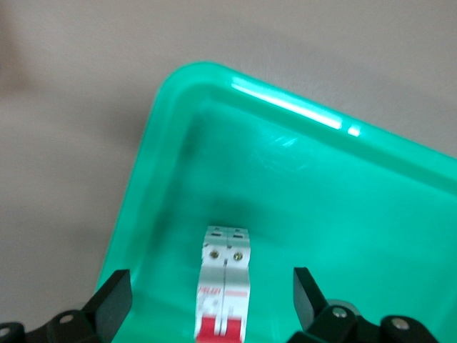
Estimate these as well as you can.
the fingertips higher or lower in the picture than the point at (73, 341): higher
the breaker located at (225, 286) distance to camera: 185 mm
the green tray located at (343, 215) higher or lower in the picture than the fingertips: higher
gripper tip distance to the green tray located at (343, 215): 134 mm
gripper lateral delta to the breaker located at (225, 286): right by 8 mm
